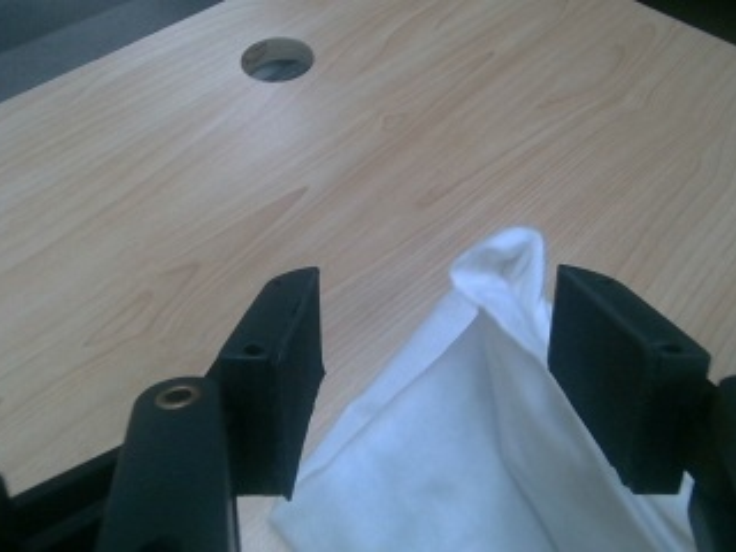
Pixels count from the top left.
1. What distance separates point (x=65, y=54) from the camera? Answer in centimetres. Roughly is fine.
131 centimetres
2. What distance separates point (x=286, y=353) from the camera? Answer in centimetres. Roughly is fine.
7 centimetres
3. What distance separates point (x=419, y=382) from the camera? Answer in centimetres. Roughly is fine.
22 centimetres
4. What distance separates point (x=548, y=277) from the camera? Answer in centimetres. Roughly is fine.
25 centimetres
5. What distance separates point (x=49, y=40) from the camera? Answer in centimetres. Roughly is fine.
134 centimetres
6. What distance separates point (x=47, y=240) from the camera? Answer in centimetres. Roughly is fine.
26 centimetres
